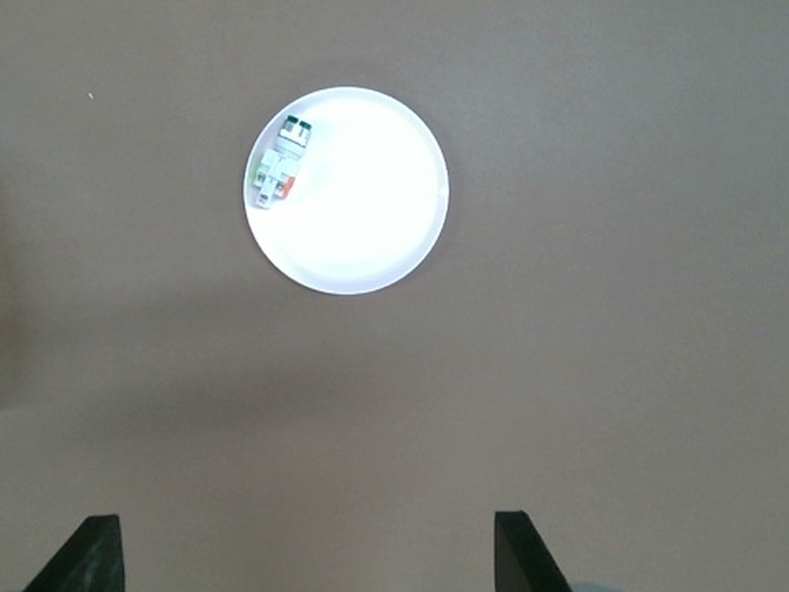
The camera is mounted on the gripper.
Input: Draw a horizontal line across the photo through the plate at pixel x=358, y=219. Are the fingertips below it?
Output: yes
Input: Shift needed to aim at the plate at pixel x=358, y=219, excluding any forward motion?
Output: 23 mm right, then 80 mm up
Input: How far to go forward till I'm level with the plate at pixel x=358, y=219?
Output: 438 mm
